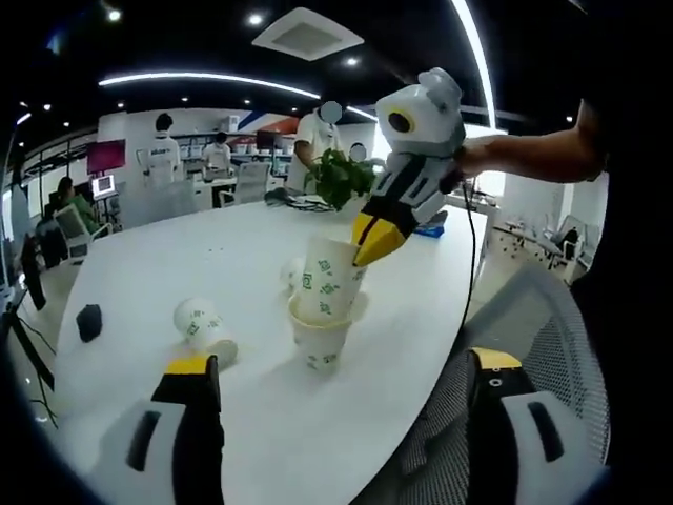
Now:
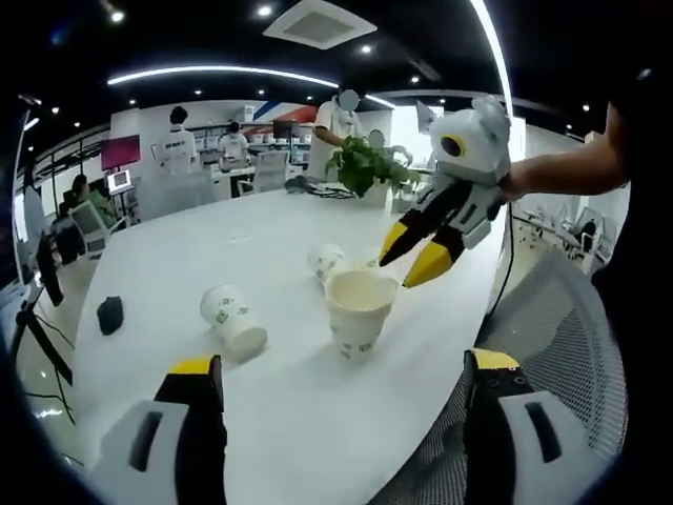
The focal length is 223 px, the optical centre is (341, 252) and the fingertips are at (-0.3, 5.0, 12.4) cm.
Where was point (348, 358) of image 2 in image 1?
[315, 370]
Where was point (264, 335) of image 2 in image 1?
[234, 347]
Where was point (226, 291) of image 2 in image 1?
[198, 304]
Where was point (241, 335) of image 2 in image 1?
[211, 347]
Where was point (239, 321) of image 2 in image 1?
[210, 333]
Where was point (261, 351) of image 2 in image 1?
[231, 363]
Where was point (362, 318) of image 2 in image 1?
[325, 330]
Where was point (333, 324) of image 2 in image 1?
[297, 337]
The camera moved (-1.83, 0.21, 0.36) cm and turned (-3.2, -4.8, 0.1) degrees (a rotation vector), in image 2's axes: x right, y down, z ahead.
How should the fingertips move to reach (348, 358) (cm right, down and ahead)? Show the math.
Same point in image 1: (315, 370)
Lens distortion: too large to triangulate
Depth ≈ 25.2 cm
Right of the camera ≈ 0.9 cm
Down from the camera ≈ 13.0 cm
From the fingertips = (right, down, depth) − fingertips = (0.9, 13.0, 25.2) − (-0.3, 5.0, 12.4) = (1.2, 8.0, 12.8) cm
Between the fingers? no
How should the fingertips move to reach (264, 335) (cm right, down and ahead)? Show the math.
Same point in image 1: (234, 347)
Lens distortion: too large to triangulate
Depth ≈ 24.9 cm
Right of the camera ≈ -9.4 cm
Down from the camera ≈ 10.2 cm
From the fingertips = (right, down, depth) − fingertips = (-9.4, 10.2, 24.9) − (-0.3, 5.0, 12.4) = (-9.1, 5.2, 12.5) cm
Between the fingers? no
